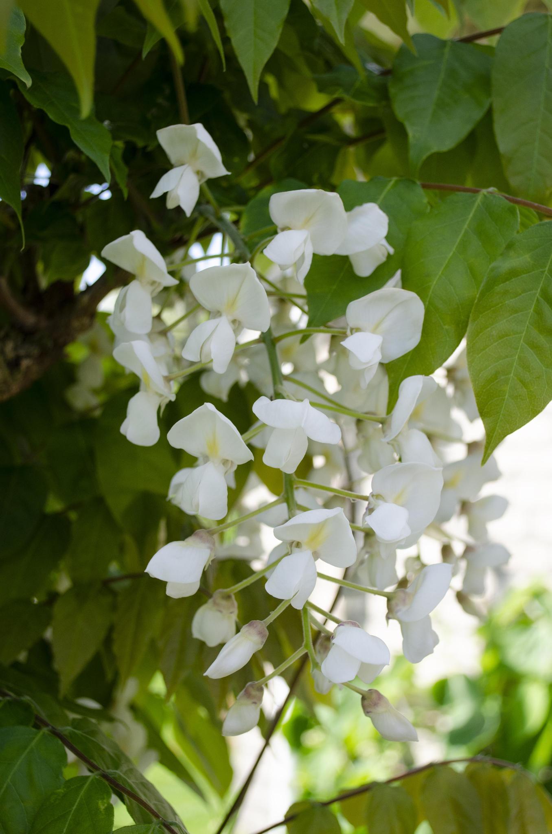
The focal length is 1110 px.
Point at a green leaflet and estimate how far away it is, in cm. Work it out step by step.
Pixel: (450, 273)
Edges: (391, 405), (481, 192)
Size in the image = sqrt((481 - 391)^2 + (405 - 192)^2) = 231 px
Real size: about 5.9 cm
Distance = focal length * real size / size in the image = 1110 * 5.9 / 231 = 28.4 cm
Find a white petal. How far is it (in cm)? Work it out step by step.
Pixel: (209, 436)
Edges: (174, 424), (252, 453)
Size in the image = sqrt((252 - 174)^2 + (453 - 424)^2) = 83 px
Real size: about 1.9 cm
Distance = focal length * real size / size in the image = 1110 * 1.9 / 83 = 25.4 cm
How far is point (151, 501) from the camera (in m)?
0.365
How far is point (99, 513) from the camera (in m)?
0.379
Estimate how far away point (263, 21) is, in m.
0.269
